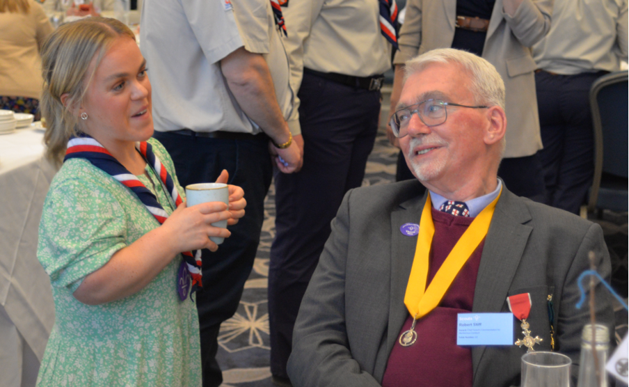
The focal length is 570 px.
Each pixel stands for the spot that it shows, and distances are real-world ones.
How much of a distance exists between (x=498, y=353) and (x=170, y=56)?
135 centimetres

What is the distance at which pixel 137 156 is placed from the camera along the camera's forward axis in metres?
1.54

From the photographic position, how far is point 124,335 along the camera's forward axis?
1374 millimetres

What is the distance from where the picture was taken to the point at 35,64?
3.03 meters

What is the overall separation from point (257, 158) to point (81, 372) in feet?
3.15

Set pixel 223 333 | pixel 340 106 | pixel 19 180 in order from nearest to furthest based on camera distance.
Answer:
pixel 19 180 < pixel 340 106 < pixel 223 333

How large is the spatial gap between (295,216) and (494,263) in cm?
115

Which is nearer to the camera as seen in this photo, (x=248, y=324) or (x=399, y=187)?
(x=399, y=187)

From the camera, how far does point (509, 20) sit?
2.37m

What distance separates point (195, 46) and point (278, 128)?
0.39 metres

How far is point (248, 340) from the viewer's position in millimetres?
2756

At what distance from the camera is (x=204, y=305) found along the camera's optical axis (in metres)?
2.04

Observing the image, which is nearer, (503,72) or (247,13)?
(247,13)

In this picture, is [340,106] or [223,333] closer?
[340,106]

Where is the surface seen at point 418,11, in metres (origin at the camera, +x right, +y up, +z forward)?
(0.47, 0.83, 2.61)

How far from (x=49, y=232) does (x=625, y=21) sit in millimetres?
3562

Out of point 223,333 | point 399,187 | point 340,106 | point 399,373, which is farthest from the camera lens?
point 223,333

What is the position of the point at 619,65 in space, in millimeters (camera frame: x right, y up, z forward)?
(1965, 827, 3691)

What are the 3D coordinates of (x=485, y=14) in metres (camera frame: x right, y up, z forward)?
(0.74, 0.77, 2.49)

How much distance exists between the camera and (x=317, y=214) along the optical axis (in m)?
2.35

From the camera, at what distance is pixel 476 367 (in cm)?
124

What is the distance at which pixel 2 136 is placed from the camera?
7.30 feet

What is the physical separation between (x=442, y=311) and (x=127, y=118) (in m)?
0.87
